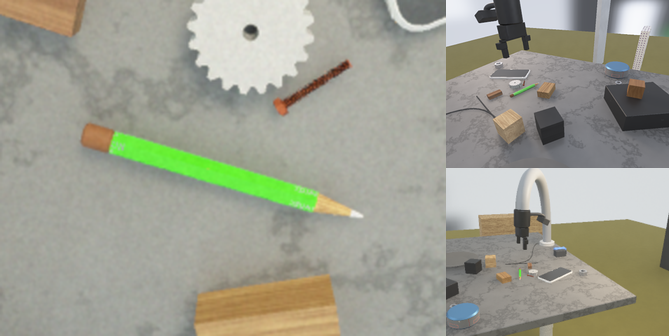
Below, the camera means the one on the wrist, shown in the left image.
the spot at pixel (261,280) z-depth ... 10 in.
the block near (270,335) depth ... 9 in.
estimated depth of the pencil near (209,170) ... 9 in.
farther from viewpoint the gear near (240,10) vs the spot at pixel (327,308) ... The spot at pixel (327,308).
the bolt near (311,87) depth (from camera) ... 8 in.
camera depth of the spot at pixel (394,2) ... 8 in.
